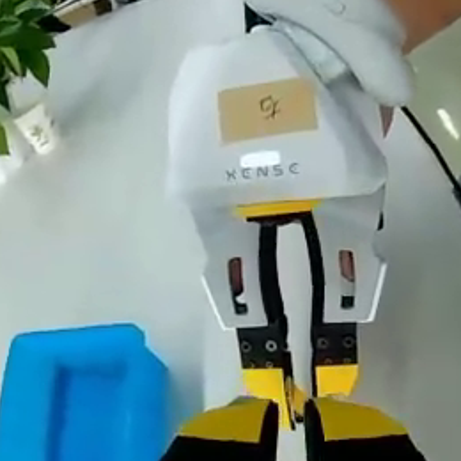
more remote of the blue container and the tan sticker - The blue container
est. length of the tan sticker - 1.0 inches
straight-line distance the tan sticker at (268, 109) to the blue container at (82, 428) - 10.3 inches
